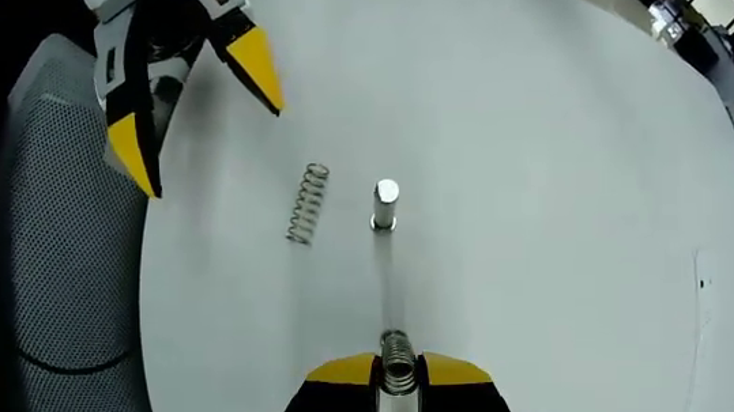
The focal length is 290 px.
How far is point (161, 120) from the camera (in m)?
0.199
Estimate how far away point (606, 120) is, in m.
0.221
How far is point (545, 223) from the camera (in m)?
0.190
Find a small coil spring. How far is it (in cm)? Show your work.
Pixel: (312, 188)
Edge pixels: (297, 242), (319, 164)
Span in pixels = √((319 - 297)² + (242 - 164)²) = 81 px
Actual span ≈ 5.4 cm
Depth = focal length · actual span / span in pixels = 290 · 5.4 / 81 = 19.3 cm
